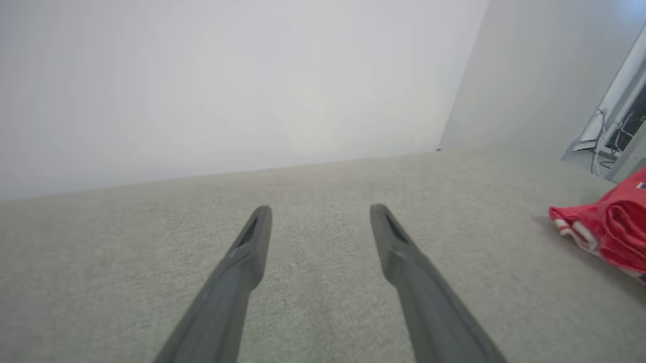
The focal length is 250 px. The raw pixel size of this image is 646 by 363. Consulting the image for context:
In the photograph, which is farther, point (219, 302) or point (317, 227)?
point (317, 227)

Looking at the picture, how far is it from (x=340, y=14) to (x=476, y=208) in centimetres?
40.5

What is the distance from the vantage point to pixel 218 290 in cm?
6.7

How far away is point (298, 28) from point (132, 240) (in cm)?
41.1

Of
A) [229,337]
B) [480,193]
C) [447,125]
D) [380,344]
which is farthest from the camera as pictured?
[447,125]

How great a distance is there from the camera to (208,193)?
0.278 m

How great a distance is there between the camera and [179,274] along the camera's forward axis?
7.08 inches

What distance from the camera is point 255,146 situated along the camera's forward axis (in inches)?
20.33

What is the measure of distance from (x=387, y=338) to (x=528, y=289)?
5.07 inches

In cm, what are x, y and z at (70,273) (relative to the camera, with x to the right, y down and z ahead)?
(-18.7, 7.5, 17.6)

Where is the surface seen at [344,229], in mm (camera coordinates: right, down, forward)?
(23, 53, 232)

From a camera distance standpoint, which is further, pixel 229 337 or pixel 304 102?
pixel 304 102

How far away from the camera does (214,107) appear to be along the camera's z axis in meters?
0.450

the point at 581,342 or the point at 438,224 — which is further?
the point at 438,224

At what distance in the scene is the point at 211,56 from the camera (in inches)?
16.17

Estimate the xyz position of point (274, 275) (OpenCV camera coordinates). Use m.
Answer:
(-0.034, 0.076, 0.184)

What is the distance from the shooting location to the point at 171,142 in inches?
17.66

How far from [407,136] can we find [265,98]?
0.400 meters

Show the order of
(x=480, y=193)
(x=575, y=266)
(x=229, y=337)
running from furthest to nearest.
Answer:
(x=480, y=193) → (x=575, y=266) → (x=229, y=337)

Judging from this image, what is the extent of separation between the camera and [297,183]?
0.306 meters

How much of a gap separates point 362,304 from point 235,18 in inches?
17.40

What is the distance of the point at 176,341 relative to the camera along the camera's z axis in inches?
2.10

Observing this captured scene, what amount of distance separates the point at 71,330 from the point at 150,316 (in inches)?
1.80
